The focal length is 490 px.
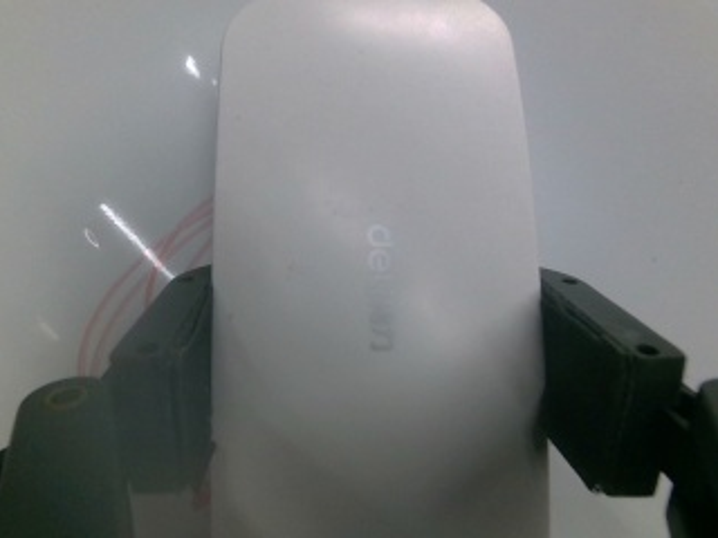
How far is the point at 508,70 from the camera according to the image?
0.100m

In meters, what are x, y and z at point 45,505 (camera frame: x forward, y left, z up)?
(0.046, 0.031, -0.024)

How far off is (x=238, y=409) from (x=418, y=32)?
8.0 cm

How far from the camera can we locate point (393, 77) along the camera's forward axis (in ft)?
0.312

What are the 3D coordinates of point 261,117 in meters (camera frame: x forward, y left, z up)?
(0.091, 0.018, 0.028)

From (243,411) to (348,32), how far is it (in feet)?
0.246

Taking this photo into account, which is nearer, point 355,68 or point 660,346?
point 660,346

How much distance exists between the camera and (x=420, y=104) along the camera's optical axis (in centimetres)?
9.4

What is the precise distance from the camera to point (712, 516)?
2.45 inches

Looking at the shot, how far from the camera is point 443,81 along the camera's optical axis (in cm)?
9.6

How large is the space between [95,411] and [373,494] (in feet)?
0.151

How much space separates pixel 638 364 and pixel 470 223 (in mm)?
35

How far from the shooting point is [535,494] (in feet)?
0.286

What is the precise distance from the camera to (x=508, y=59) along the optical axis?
0.101 m

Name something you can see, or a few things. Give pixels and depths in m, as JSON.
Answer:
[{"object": "eraser", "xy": [373, 225], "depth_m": 0.087}]

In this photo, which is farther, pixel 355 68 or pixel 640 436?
pixel 355 68

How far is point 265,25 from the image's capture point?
3.85 inches
